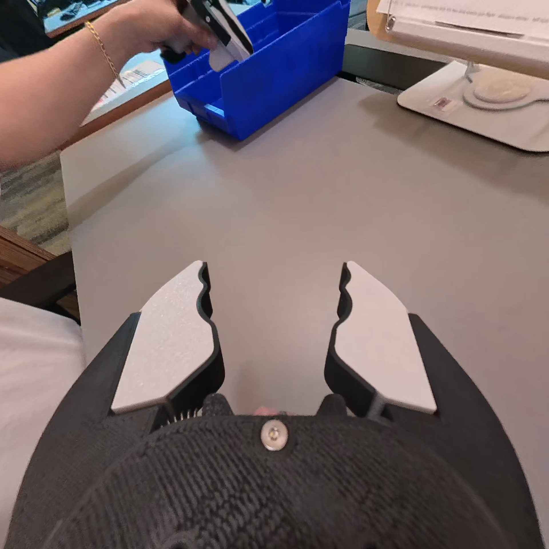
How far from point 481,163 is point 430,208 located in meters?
0.093

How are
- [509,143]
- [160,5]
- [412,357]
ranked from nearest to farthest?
[412,357] → [509,143] → [160,5]

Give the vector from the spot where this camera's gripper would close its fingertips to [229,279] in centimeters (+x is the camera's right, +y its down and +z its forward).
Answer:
(-5.4, 1.3, 12.9)

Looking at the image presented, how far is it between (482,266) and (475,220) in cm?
5.8

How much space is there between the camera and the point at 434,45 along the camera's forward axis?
25.2cm

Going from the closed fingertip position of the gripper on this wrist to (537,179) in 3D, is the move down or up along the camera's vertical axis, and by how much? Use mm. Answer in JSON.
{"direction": "up", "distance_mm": 96}

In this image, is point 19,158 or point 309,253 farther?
point 19,158

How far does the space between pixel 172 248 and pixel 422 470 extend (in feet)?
1.091

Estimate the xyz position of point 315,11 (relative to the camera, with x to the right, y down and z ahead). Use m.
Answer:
(0.078, -0.497, 0.434)

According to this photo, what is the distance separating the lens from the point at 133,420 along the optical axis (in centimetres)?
5.6

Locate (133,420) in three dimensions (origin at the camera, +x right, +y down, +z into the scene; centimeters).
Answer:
(-3.4, 3.6, 5.6)

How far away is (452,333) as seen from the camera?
0.195 metres

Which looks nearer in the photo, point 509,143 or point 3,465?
point 3,465

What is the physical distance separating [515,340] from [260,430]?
0.772ft

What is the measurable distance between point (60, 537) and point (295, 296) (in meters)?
0.215

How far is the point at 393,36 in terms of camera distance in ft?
0.944

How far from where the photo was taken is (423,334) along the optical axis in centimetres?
7.9

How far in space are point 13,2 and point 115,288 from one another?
11.149 ft

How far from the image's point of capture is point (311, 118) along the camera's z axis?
408 millimetres

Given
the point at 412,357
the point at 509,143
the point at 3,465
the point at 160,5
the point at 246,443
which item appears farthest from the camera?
the point at 160,5

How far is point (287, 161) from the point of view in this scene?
0.362 metres

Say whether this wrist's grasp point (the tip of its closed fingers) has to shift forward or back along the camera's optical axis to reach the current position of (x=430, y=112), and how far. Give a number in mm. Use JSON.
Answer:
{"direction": "forward", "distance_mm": 188}

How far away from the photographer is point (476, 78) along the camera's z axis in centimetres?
34.5

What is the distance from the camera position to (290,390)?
20.1cm

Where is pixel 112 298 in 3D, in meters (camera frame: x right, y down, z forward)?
(-0.210, 0.031, 0.299)

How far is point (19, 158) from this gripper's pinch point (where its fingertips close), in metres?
0.447
